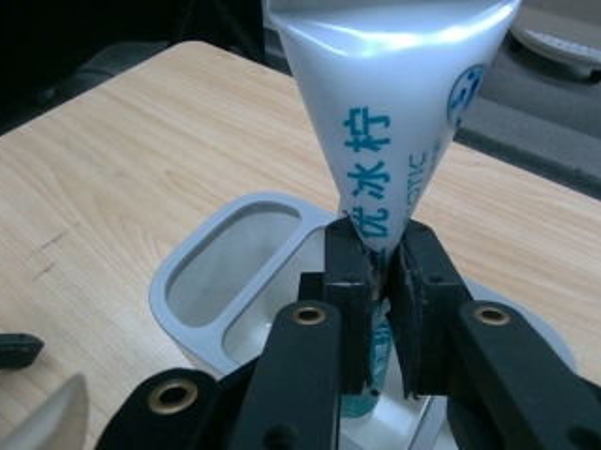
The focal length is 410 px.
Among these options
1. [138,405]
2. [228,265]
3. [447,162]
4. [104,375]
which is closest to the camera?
[138,405]

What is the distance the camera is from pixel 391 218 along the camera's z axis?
0.268 feet

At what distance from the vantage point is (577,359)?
0.788 ft

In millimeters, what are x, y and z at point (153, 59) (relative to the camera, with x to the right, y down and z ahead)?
(-165, -188, 477)

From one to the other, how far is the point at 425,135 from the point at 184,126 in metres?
0.363

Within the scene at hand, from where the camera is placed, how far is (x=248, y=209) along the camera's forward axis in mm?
185

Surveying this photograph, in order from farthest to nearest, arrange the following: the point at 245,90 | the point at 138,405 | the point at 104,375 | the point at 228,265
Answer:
the point at 245,90 > the point at 104,375 > the point at 228,265 > the point at 138,405

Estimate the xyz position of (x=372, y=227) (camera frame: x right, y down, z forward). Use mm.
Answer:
(15, 1, 84)

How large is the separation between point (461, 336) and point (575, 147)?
1494mm

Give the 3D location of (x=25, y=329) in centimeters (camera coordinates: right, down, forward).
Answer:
(-17.2, 6.6, 27.4)

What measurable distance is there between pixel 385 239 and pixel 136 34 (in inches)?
63.74

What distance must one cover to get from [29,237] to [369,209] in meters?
0.321

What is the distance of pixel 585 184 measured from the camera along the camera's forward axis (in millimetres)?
1148

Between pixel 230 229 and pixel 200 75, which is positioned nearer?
pixel 230 229

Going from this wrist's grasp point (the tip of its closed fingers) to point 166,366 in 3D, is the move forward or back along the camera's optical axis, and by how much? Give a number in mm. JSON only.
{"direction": "forward", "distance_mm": 141}

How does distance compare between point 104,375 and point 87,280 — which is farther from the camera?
point 87,280

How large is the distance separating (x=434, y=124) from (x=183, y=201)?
0.968ft

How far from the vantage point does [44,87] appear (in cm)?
131.5

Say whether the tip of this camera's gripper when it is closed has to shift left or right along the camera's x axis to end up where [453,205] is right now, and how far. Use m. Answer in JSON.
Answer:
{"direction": "right", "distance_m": 0.106}

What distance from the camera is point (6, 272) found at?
301 mm

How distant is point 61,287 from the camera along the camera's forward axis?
292mm

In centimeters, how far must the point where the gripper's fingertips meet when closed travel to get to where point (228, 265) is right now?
9.8

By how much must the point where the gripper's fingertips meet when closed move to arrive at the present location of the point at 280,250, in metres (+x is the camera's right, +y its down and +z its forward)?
(-0.027, 0.004, 0.055)

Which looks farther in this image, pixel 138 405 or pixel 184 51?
pixel 184 51

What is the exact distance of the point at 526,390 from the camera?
0.051 m

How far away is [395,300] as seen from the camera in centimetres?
9.1

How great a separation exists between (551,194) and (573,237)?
46 millimetres
